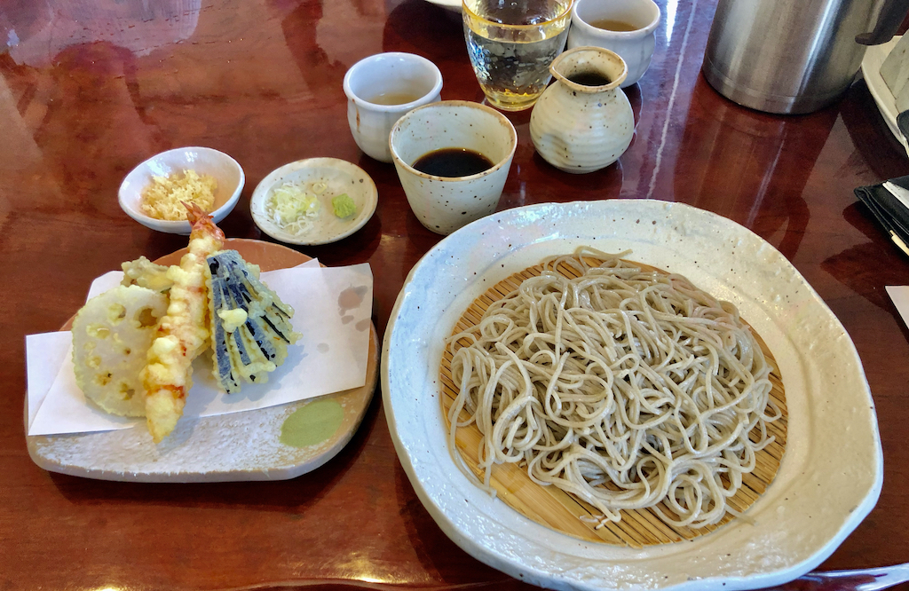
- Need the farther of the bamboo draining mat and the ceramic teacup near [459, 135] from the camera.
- the ceramic teacup
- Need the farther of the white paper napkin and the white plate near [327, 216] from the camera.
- the white plate
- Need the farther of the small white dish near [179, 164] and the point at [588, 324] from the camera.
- the small white dish near [179, 164]
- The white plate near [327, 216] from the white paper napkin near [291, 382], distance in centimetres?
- 13.6 cm
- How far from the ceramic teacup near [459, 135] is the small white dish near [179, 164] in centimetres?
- 20.4 cm
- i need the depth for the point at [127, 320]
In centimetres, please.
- 34.1 cm
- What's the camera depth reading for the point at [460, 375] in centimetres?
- 35.4 cm
